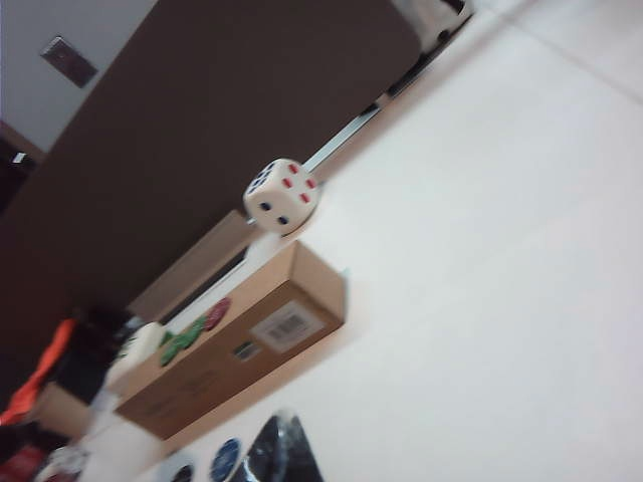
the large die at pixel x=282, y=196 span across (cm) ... 10.5
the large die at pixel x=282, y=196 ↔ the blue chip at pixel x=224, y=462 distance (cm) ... 34.7
